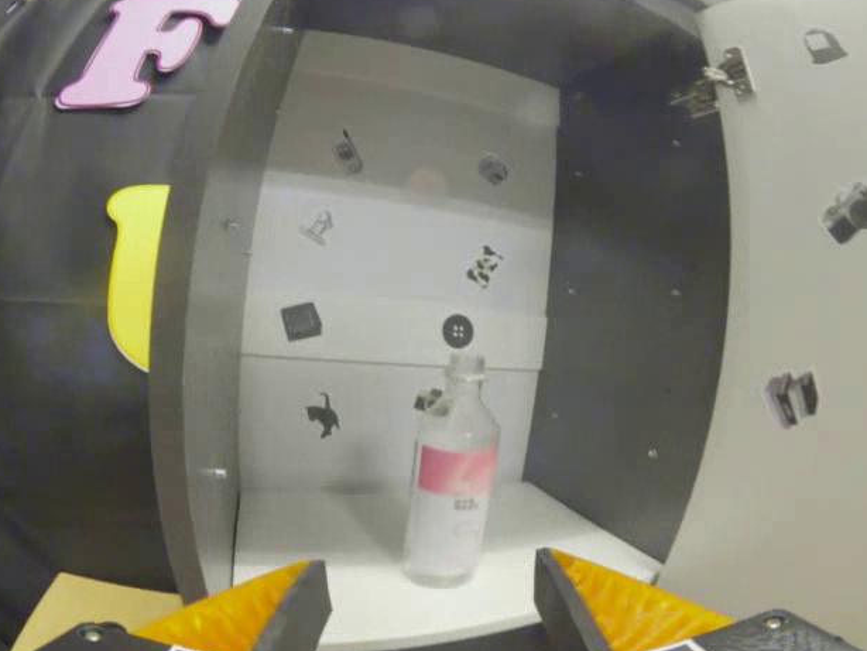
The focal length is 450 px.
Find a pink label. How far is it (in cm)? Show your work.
Position in the image: (455, 472)
Edge pixels: (420, 470), (495, 472)
Size in pixels = sqrt((495 - 420)**2 + (472 - 470)**2) = 75 px
True size ~ 5.3 cm
Distance from the camera = focal length * true size / size in pixels = 450 * 5.3 / 75 = 31.8 cm
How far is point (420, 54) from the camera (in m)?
0.477
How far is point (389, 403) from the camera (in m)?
0.514
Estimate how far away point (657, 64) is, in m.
0.355
